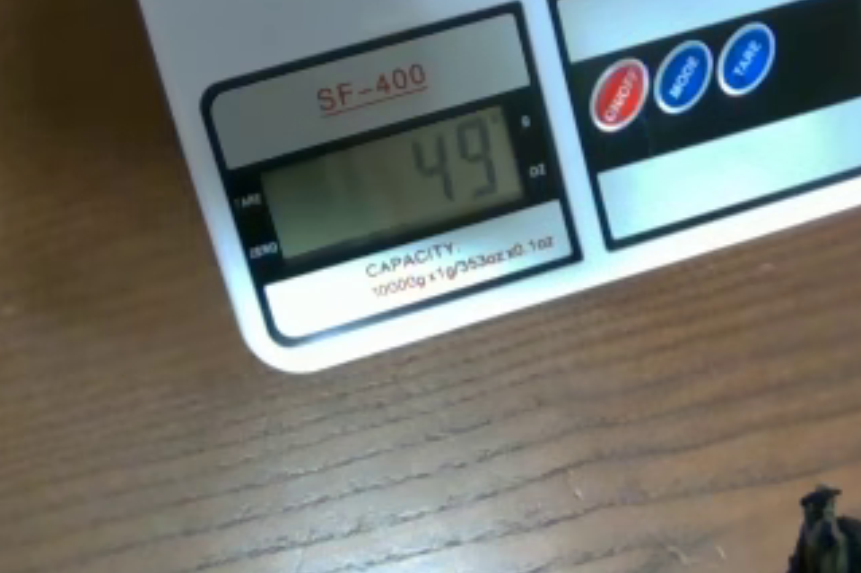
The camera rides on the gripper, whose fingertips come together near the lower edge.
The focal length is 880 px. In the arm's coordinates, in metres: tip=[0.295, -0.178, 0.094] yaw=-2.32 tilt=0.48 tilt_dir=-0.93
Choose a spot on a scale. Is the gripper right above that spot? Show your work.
Scale: pixel (520, 28)
Going straight down, the gripper lands at: (326, 417)
Offset right in the picture: about 0.036 m
Offset up in the picture: about 0.081 m
Picture right, in the arm's axes = (cos(yaw), sin(yaw)) = (cos(-2.32), sin(-2.32)) = (-0.681, -0.732)
Picture up, in the arm's axes = (-sin(yaw), cos(yaw)) = (0.732, -0.681)
Move = offset right * picture right + offset up * picture up = 0.036 * (-0.681, -0.732) + 0.081 * (0.732, -0.681) = (0.035, -0.082) m
Target = tip + move = (0.295, -0.178) + (0.035, -0.082) = (0.330, -0.260) m
Length of the move = sqrt(0.035^2 + (-0.082)^2) = 0.089 m
Lined up (within 0.02 m)? 0.089 >= 0.02, so no
